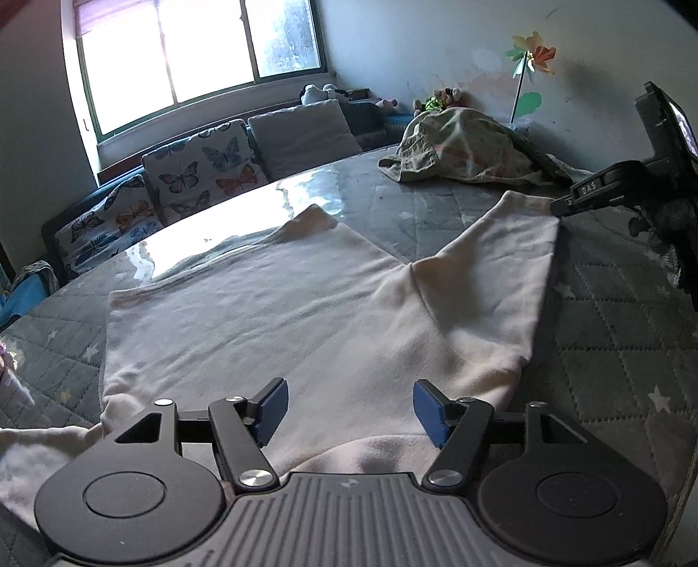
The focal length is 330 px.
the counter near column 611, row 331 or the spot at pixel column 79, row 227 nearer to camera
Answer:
the counter near column 611, row 331
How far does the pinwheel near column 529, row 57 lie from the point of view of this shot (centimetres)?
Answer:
approx. 101.3 cm
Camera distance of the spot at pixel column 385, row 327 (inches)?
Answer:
approx. 8.7 in
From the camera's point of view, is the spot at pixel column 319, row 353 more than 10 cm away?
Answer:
yep
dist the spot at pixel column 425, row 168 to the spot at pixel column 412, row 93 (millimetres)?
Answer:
approx. 1974 mm
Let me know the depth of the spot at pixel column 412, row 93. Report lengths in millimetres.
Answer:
approx. 1915 mm
